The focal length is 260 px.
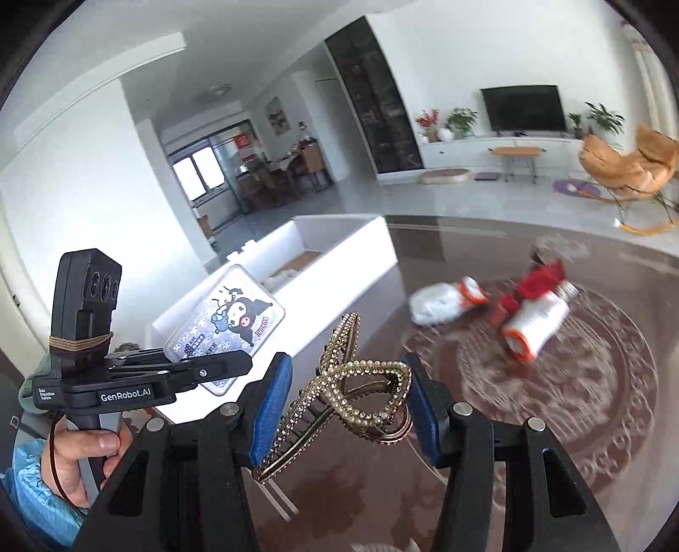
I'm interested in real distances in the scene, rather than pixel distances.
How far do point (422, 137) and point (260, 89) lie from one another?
140.19 inches

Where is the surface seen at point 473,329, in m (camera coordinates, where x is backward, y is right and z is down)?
(-0.308, 0.169, 0.049)

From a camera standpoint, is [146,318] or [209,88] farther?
[209,88]

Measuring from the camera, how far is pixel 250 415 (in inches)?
2.94

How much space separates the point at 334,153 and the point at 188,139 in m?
3.00

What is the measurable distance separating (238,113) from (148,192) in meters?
4.31

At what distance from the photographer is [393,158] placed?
315.0 centimetres

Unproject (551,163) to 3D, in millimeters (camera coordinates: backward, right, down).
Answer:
(-1674, 1981, -1222)

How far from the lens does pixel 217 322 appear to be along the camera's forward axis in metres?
0.17

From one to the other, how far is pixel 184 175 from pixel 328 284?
551.2 cm

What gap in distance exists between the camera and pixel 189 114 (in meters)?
3.50

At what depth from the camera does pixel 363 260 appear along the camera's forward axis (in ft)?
1.49

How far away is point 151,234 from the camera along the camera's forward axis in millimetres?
1624

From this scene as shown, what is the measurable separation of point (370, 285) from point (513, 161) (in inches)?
101.59

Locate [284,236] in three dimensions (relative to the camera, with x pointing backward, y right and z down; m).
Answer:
(-0.678, -0.160, -0.147)

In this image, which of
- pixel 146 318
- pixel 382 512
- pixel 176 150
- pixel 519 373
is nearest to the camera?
pixel 382 512

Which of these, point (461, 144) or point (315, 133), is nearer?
point (461, 144)

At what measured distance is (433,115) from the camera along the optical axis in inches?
96.11

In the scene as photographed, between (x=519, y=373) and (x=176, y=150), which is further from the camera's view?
(x=176, y=150)

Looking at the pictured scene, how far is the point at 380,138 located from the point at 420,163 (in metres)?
0.68

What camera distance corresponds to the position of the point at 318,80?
3571 millimetres

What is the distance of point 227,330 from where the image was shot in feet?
0.57

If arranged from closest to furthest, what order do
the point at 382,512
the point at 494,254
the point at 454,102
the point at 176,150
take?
the point at 382,512 < the point at 494,254 < the point at 454,102 < the point at 176,150
